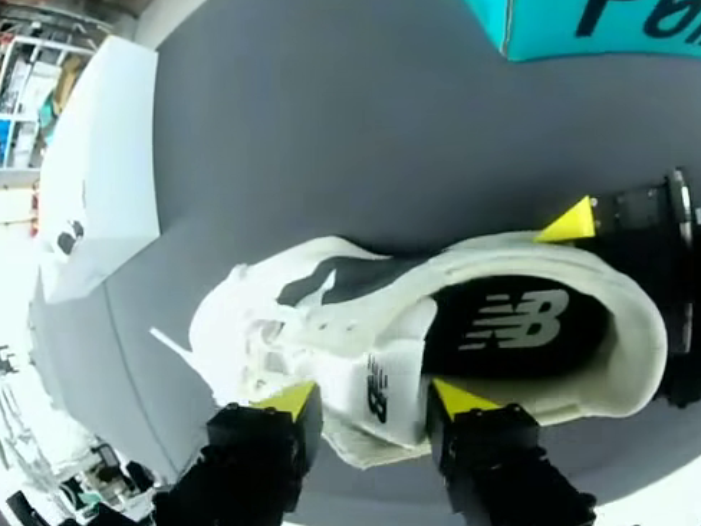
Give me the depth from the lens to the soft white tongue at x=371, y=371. ~9.8 cm
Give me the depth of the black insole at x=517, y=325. ~13.8 cm
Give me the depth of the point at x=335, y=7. ~19.7 cm
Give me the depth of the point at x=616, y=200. ~10.7 cm
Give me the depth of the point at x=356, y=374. ~10.1 cm
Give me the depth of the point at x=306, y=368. ~12.0 cm
